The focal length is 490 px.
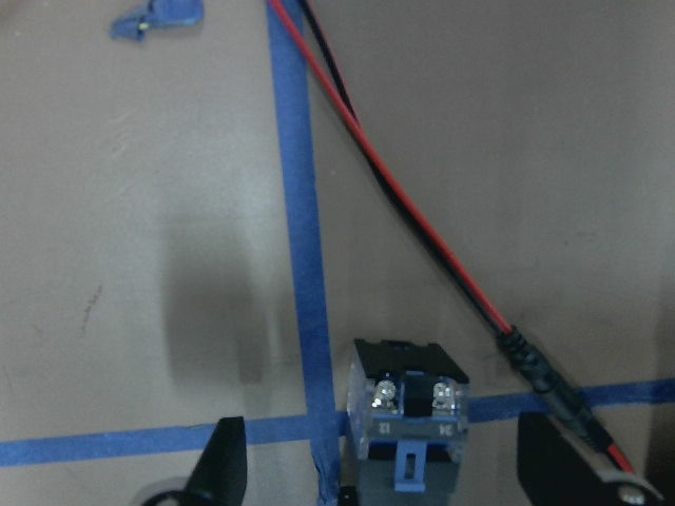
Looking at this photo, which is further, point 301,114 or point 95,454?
point 95,454

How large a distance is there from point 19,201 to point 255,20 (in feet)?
0.29

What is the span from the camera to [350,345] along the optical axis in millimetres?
166

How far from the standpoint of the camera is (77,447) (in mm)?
167

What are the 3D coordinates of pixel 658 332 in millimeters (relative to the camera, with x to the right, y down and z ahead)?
(114, 28, 174)

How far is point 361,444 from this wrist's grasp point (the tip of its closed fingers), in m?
0.02

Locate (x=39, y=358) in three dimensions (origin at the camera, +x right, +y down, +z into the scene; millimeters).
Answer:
(-98, 34, 158)

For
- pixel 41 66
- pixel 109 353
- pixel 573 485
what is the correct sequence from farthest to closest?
pixel 109 353 > pixel 41 66 > pixel 573 485

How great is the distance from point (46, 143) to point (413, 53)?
110 mm

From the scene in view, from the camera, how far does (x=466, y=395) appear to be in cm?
13.9

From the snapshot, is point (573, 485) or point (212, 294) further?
point (212, 294)

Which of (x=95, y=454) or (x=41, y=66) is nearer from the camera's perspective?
(x=41, y=66)

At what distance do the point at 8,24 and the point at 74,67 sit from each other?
20mm

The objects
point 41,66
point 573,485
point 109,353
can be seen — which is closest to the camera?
point 573,485

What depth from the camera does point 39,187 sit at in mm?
145

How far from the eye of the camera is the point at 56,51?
0.14 meters

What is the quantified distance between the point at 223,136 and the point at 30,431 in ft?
0.39

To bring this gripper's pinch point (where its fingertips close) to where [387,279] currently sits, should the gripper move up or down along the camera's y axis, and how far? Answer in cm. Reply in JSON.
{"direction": "up", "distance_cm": 4.9}

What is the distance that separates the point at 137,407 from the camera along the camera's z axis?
6.50 inches

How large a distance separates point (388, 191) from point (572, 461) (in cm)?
8.7

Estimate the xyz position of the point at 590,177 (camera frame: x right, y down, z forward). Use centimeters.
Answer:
(8.1, -2.5, 15.8)

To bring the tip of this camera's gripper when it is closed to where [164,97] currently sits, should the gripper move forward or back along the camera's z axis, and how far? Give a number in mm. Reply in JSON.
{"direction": "back", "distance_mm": 19}

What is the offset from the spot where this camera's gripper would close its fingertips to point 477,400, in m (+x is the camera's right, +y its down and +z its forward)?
(0.037, -0.005, 0.015)

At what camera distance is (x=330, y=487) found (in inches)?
7.06

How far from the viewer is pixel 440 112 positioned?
0.488 ft

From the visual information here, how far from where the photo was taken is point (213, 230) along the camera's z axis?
0.15 meters

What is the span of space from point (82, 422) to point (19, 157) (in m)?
0.09
